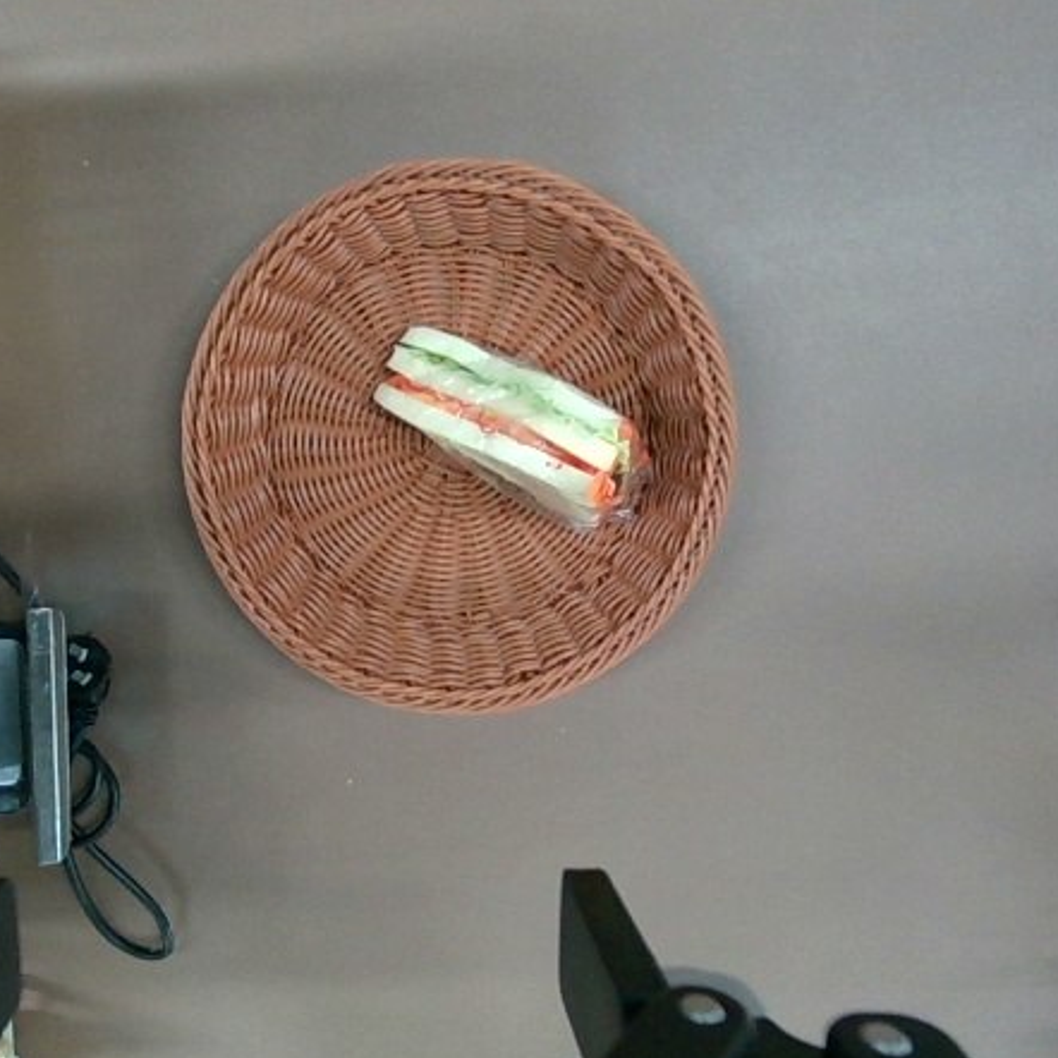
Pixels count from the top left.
> To reach the sandwich seen at <511, 424>, which way would the basket seen at <302, 554> need to slide across the image, right or left?
Right.
> At a 100 millimeters opening, is the basket seen at <302, 554> too wide for the gripper fingers?
Yes.
